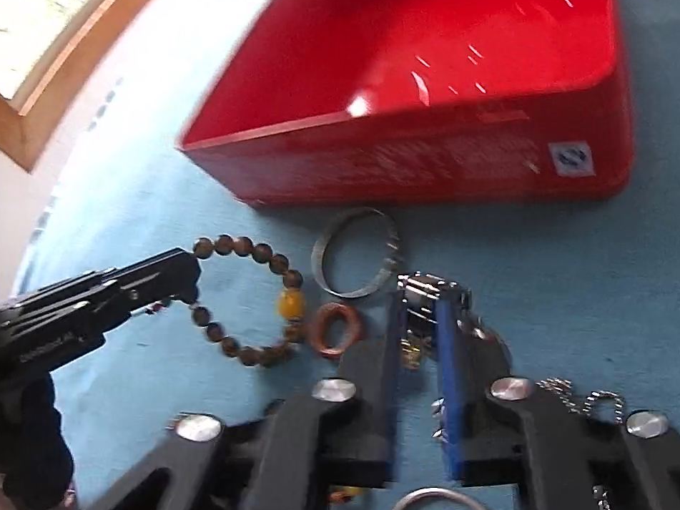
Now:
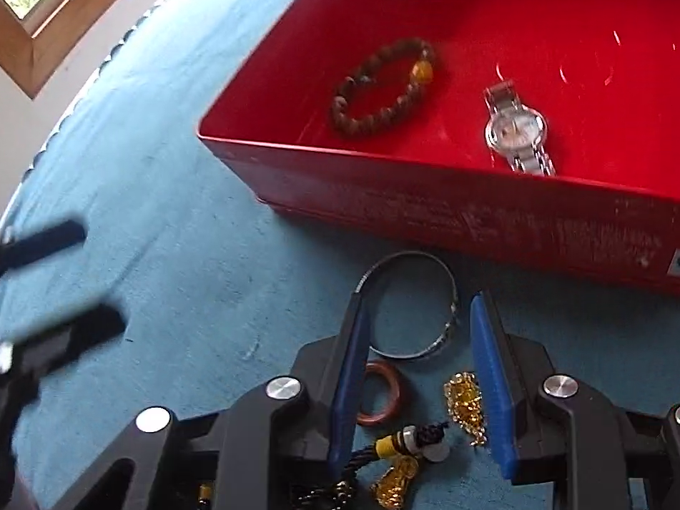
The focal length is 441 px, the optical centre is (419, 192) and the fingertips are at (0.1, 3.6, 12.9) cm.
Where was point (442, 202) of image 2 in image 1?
[361, 151]
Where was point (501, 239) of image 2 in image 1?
[418, 177]
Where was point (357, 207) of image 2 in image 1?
[308, 180]
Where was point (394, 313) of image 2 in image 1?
[350, 263]
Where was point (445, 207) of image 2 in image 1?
[365, 156]
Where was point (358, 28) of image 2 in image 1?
[306, 48]
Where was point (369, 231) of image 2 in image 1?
[323, 202]
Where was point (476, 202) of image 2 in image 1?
[380, 142]
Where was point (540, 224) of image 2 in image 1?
[434, 150]
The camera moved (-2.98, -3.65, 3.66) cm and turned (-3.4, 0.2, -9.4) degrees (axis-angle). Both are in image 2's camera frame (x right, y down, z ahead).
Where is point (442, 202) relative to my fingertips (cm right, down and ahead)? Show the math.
In image 1: (361, 151)
Lens distortion: small
Corrected for the turn = (361, 151) rotated by (3.4, -0.2, 9.4) degrees = (369, 115)
Parallax in y = 115 − 202 = -87 px
Pixels from centre = 115 − 192 = -77 px
Depth = (focal length × move down − pixels from centre × move ahead) ÷ parallax = (441 × (-3.65) − (-77) × 3.66) ÷ (-87) = (-1609.65 − (-281.82)) ÷ (-87) = -1327.83 ÷ (-87) = 15.3 cm
Right of the camera = (x − centre x) × depth ÷ focal length = (442 − 419) × 15.3 ÷ 441 = 0.8 cm
Down from the camera = (y − centre y) × depth ÷ focal length = (202 − 192) × 15.3 ÷ 441 = 0.3 cm
From the fingertips = (right, down, depth) − fingertips = (0.8, 0.3, 15.3) − (0.1, 3.6, 12.9) = (0.7, -3.3, 2.4) cm
Between the fingers? no
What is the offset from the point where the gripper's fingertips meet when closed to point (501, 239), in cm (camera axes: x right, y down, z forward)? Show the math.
In image 1: (418, 177)
Lens distortion: small
Corrected for the turn = (418, 177) rotated by (3.4, -0.2, 9.4) degrees = (421, 151)
Parallax in y = 151 − 239 = -88 px
Pixels from centre = 151 − 192 = -41 px
Depth = (focal length × move down − pixels from centre × move ahead) ÷ parallax = (441 × (-3.65) − (-41) × 3.66) ÷ (-88) = (-1609.65 − (-150.06)) ÷ (-88) = -1459.59 ÷ (-88) = 16.6 cm
Right of the camera = (x − centre x) × depth ÷ focal length = (501 − 419) × 16.6 ÷ 441 = 3.1 cm
Down from the camera = (y − centre y) × depth ÷ focal length = (239 − 192) × 16.6 ÷ 441 = 1.8 cm
From the fingertips = (right, down, depth) − fingertips = (3.1, 1.8, 16.6) − (0.1, 3.6, 12.9) = (3.0, -1.8, 3.7) cm
Between the fingers? no
